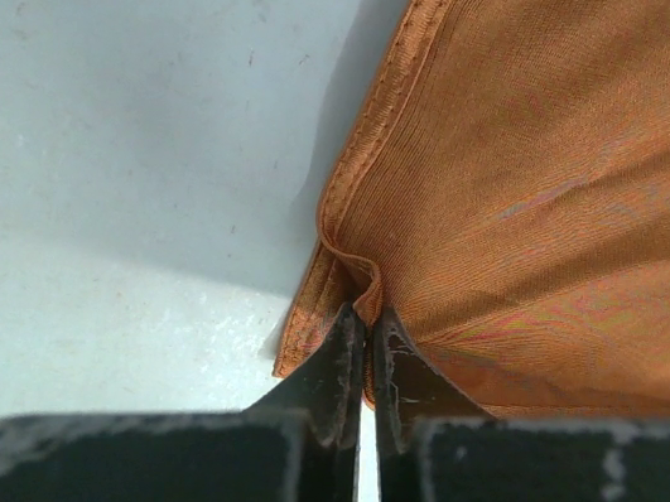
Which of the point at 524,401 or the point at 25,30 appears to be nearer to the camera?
the point at 25,30

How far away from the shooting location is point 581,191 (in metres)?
0.144

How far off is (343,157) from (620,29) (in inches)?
2.75

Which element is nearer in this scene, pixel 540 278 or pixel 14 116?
pixel 14 116

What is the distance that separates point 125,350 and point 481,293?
0.099 meters

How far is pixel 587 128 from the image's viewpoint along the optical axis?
0.434ft

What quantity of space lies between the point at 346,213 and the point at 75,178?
59 millimetres

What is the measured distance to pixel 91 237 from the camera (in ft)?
0.405

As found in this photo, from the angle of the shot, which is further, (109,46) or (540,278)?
(540,278)

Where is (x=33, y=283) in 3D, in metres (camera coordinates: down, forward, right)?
(0.007, 0.127, -0.068)

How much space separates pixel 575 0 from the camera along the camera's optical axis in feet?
0.370

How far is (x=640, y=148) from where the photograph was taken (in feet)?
0.460

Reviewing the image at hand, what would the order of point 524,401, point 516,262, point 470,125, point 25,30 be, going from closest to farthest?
point 25,30 → point 470,125 → point 516,262 → point 524,401

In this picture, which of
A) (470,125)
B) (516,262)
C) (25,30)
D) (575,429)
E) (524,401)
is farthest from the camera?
(524,401)

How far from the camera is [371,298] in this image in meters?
0.142

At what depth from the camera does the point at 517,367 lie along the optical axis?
18.5cm

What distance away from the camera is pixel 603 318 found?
0.179m

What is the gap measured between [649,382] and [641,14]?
15.6 centimetres

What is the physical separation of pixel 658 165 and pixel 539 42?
0.059 meters

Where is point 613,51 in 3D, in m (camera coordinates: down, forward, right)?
(-0.047, 0.122, 0.065)

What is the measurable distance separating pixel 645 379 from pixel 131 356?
0.192 metres

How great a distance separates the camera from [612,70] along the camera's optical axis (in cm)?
12.4

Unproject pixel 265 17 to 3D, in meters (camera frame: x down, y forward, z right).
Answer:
(-0.044, 0.103, -0.013)
